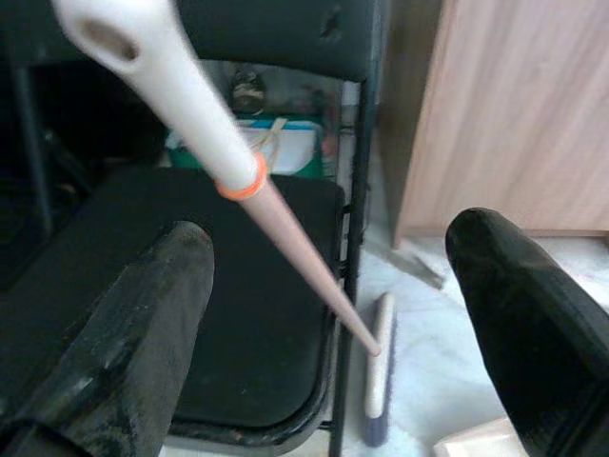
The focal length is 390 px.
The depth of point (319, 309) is 41.5 centimeters.
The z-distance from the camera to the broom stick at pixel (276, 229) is 21.5 centimeters.
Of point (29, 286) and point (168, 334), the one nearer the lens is point (168, 334).
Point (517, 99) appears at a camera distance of 67.8 centimeters.
